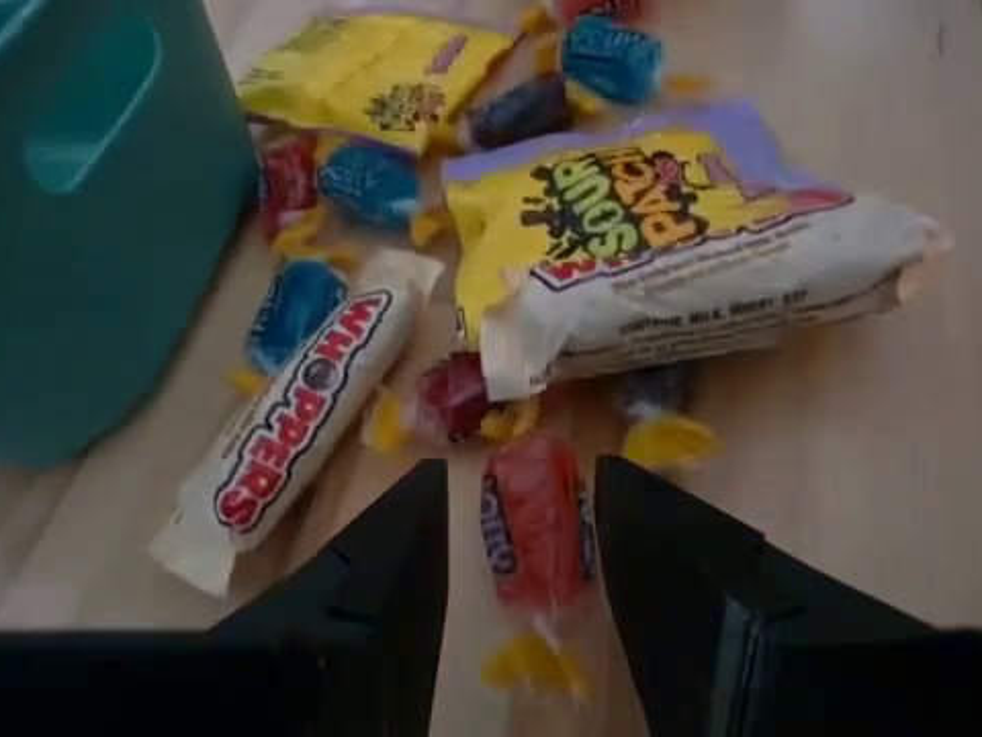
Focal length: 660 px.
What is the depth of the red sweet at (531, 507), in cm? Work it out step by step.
Actual size ≈ 3.0 cm
Edge pixels: (515, 440), (557, 609)
Size in the image = √((557 − 515)² + (609 − 440)²) = 174 px
Distance from the camera = focal length × actual size ÷ size in the image = 660 × 3.0 ÷ 174 = 11.4 cm
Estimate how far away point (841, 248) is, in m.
0.110
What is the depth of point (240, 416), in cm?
13.3
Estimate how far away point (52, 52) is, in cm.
11.5
